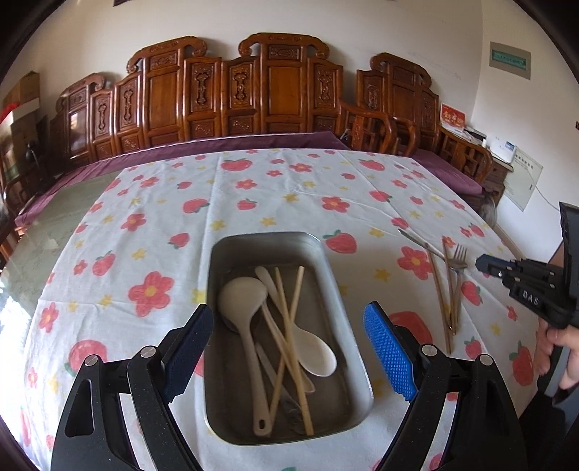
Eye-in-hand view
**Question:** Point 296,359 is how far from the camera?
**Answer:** 7.3 inches

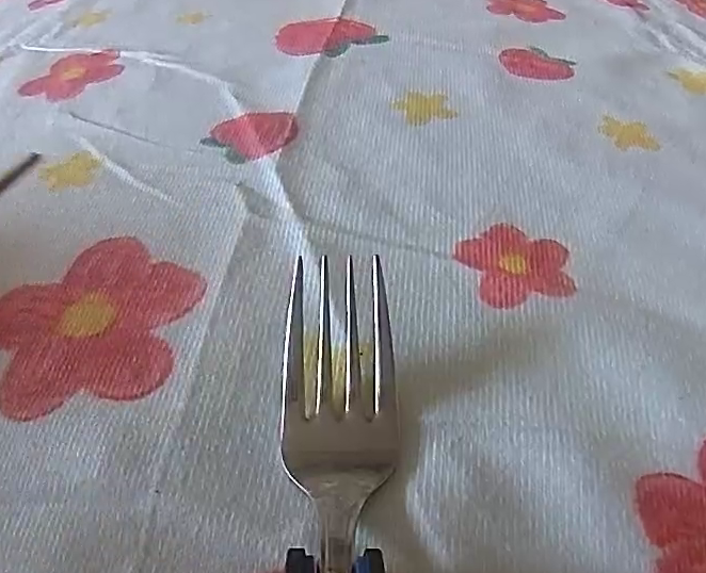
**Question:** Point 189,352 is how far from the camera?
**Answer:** 6.6 inches

